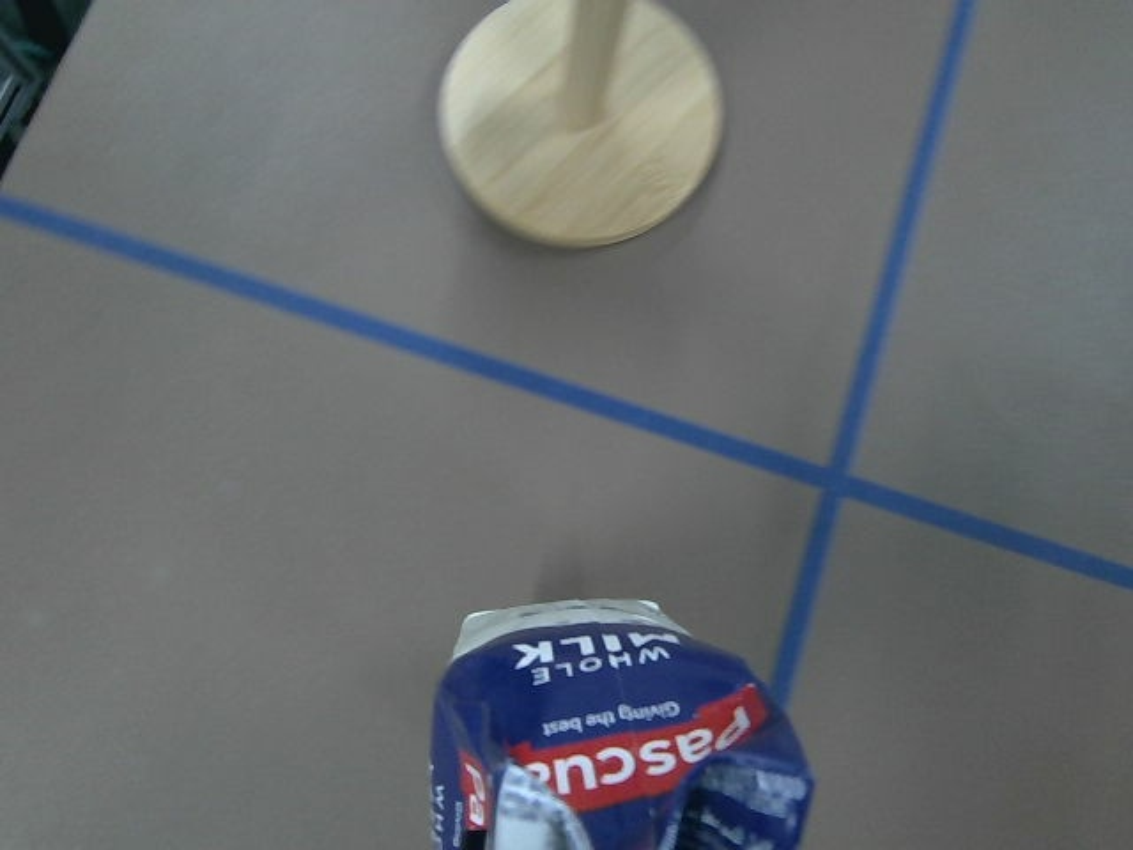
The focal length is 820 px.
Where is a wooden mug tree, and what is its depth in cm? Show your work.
Pixel: (585, 107)
Edges: (441, 123), (721, 123)
Size in pixels = 721 - 441 = 280 px
Actual size ≈ 13.0 cm
Depth = focal length · actual size / size in pixels = 820 · 13.0 / 280 = 38.1 cm
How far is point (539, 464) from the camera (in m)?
0.362
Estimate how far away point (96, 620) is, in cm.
33.7
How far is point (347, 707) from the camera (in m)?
0.338
